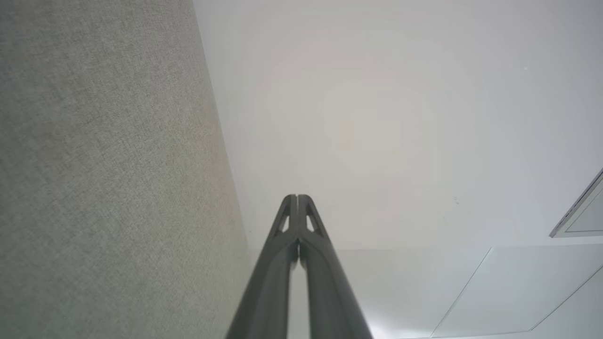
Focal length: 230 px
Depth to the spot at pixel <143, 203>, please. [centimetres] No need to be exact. 20 cm
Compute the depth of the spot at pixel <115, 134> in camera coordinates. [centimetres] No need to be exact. 17 cm
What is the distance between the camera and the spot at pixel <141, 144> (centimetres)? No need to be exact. 19 cm
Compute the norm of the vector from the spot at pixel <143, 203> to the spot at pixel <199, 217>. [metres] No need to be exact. 0.11 m
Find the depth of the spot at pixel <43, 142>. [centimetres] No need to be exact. 12 cm
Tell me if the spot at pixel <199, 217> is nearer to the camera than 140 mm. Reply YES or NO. NO
